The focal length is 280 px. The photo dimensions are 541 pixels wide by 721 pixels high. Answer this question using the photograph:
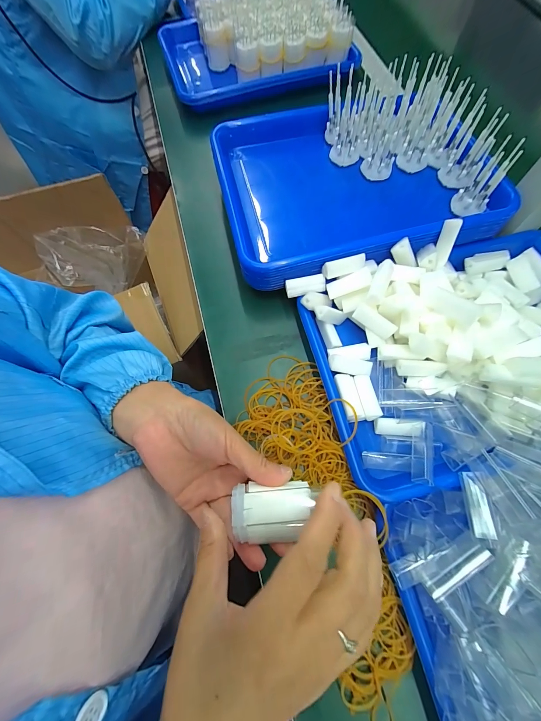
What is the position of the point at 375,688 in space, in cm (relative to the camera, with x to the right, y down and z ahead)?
(8.5, 26.5, 23.0)

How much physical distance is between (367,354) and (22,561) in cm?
31.6

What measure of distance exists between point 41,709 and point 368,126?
59.9 cm

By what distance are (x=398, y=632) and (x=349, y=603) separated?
159mm

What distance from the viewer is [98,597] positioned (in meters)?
0.182

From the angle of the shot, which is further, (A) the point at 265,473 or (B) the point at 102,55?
(B) the point at 102,55

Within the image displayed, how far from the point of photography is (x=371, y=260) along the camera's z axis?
0.335 meters

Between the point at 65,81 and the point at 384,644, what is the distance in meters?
1.188

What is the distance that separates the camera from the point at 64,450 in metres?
0.180

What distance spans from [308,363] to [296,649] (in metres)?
0.240

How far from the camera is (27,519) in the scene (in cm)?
16.4

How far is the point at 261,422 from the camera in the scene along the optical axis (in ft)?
0.958

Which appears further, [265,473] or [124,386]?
[124,386]

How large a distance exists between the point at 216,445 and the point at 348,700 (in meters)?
0.237

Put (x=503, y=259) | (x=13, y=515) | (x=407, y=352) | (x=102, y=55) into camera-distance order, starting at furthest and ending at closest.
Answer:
(x=102, y=55)
(x=503, y=259)
(x=407, y=352)
(x=13, y=515)

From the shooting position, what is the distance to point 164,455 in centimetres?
21.8

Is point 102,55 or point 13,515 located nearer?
point 13,515

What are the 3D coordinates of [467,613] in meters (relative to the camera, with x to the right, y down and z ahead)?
(0.147, 0.189, 0.212)

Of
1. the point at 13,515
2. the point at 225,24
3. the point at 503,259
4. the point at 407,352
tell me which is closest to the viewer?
the point at 13,515

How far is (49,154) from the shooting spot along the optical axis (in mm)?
837

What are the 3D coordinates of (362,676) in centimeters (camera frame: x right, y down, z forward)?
(7.5, 25.8, 23.1)

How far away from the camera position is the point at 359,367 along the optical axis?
30.8 cm

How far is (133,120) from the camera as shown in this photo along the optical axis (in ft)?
2.535
